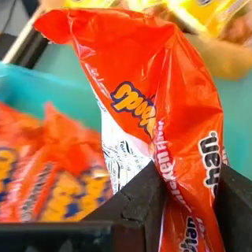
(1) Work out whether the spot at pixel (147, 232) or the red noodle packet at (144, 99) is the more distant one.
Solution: The red noodle packet at (144, 99).
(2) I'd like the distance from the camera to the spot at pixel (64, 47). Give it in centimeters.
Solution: 34 cm.
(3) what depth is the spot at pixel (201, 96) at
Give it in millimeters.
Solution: 81 mm.
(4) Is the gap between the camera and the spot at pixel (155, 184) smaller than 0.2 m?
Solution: Yep.
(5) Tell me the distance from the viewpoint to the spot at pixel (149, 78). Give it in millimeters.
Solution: 97 mm.
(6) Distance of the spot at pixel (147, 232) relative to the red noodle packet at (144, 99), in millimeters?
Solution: 52 mm.
